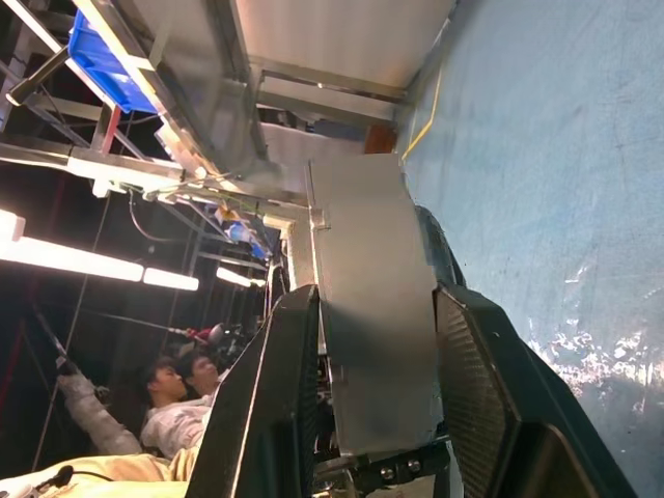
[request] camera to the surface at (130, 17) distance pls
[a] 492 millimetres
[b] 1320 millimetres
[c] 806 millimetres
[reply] [a]
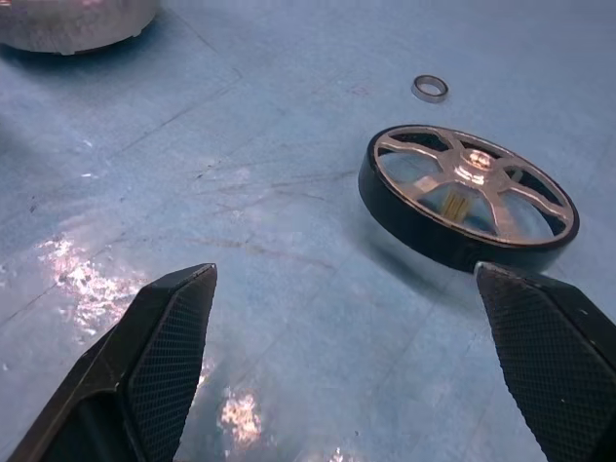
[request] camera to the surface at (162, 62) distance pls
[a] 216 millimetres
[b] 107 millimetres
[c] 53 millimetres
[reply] [a]
